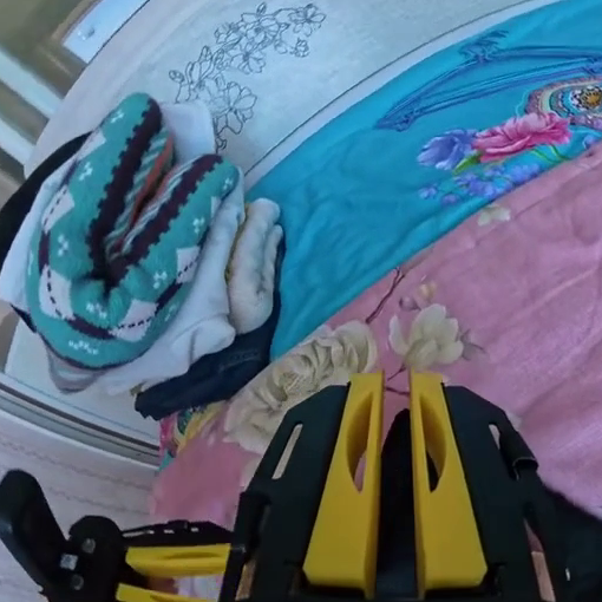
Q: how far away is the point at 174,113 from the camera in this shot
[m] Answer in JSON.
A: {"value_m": 0.451}
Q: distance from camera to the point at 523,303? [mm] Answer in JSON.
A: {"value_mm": 236}
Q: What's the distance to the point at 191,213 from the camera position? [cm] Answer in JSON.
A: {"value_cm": 41.5}
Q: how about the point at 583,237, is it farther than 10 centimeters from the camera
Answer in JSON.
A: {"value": true}
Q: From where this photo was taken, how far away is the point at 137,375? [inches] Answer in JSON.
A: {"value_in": 19.0}
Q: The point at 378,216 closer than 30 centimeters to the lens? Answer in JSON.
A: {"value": false}
